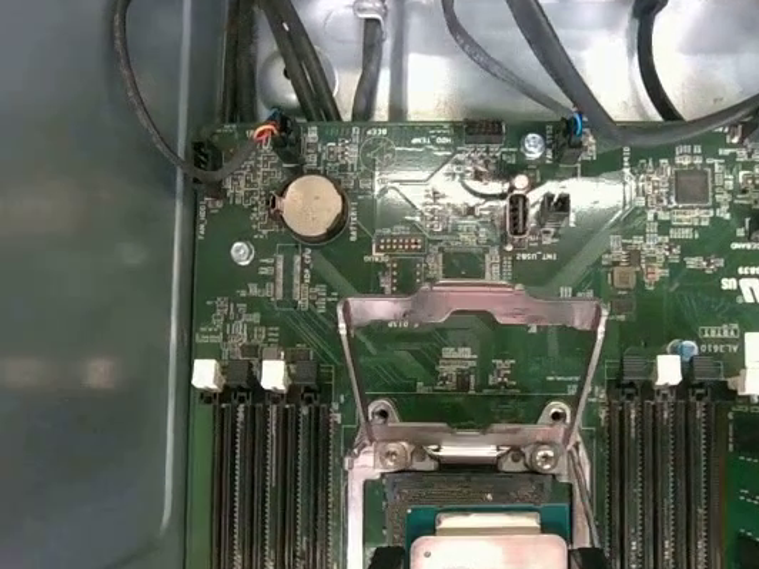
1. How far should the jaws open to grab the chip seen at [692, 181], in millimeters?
About 12 millimeters.
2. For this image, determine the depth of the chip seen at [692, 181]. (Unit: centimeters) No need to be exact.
About 18 centimeters.
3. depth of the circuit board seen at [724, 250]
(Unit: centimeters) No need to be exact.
About 18 centimeters.
